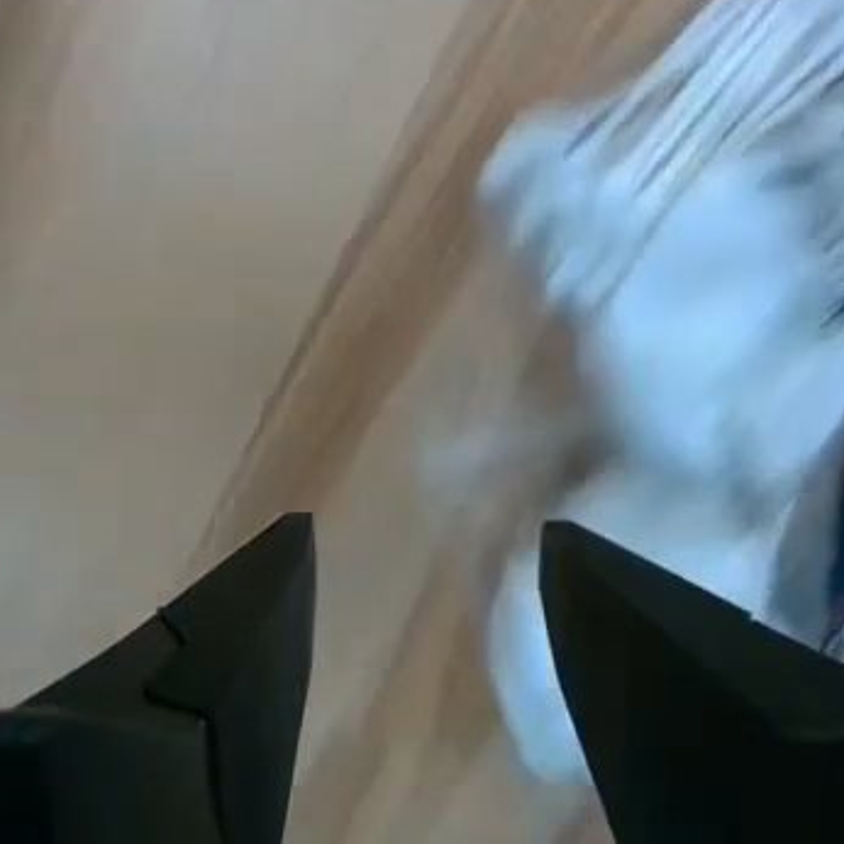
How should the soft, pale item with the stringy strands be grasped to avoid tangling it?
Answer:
Gently, gathering the strands together
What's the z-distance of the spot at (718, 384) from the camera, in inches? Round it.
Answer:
7 inches
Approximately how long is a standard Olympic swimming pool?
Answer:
A standard Olympic swimming pool is 50 metres long.
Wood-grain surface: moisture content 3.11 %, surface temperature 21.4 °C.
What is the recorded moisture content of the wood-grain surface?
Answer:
3.11 %
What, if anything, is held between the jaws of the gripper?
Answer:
The gripper is not holding anything between its jaws.
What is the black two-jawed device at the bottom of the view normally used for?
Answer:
Grasping and holding objects
